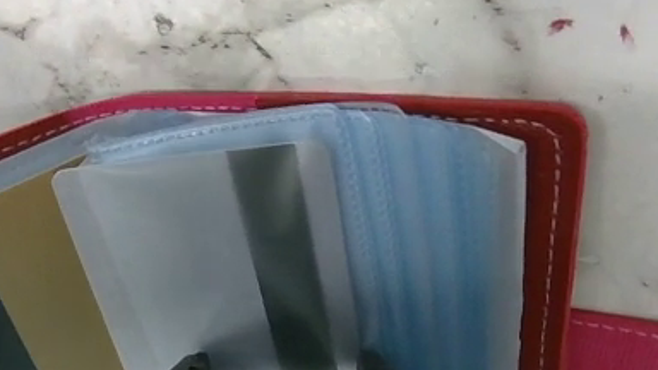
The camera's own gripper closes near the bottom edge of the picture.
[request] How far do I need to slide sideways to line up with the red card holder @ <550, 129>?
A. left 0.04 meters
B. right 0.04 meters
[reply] B
